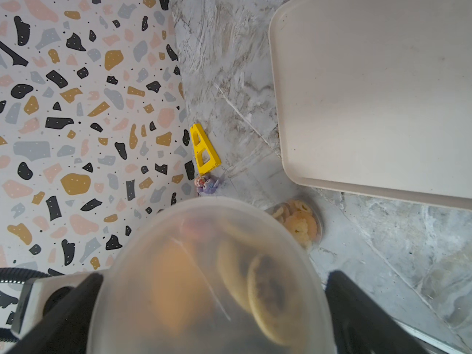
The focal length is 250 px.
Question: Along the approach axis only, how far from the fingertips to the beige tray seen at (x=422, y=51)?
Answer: 21.5 cm

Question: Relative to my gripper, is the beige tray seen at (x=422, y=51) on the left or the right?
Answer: right

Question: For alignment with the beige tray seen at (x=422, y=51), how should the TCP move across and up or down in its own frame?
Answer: right 21.8 cm, up 5.4 cm

